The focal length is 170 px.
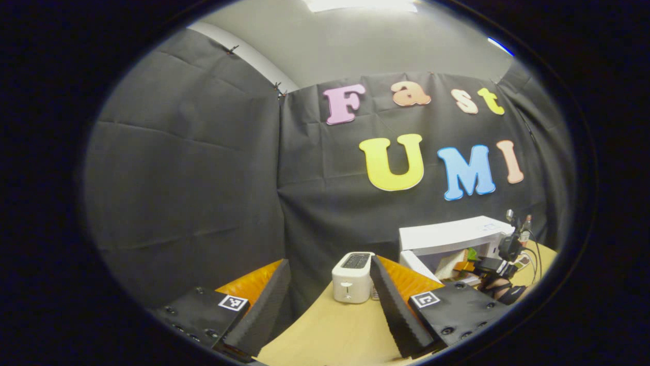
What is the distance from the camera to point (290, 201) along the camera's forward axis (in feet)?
3.11

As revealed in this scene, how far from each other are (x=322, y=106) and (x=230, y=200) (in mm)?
945

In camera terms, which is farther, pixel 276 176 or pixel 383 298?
pixel 276 176

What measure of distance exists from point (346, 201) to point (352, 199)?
0.122ft

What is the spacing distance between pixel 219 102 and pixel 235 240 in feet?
2.60

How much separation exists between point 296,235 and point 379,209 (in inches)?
20.19

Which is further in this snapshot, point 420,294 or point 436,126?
point 436,126

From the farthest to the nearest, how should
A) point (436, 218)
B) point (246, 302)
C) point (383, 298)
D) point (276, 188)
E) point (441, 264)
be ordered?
point (276, 188)
point (436, 218)
point (441, 264)
point (383, 298)
point (246, 302)

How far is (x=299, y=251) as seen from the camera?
91.5 cm

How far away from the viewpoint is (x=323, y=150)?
990 mm

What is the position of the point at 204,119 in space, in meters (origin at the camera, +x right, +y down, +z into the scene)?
(-0.564, -0.342, 0.564)

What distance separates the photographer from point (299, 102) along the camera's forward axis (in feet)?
3.84

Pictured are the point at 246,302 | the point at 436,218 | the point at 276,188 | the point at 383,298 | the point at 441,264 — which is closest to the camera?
the point at 246,302

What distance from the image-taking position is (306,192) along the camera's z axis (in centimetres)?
93.3

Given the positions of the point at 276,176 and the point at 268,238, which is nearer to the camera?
the point at 268,238

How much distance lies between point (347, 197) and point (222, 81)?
108.1cm

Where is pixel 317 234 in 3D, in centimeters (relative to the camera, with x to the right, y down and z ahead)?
(-4.1, 33.1, 89.6)

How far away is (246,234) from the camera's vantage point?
0.68 m

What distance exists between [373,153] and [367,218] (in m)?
0.41

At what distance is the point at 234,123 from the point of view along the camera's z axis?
73.8 centimetres

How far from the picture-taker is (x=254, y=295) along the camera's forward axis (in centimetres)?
7.3

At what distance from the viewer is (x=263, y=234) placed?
77.3cm

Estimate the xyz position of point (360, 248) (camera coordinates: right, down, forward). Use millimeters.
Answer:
(190, 401, 815)
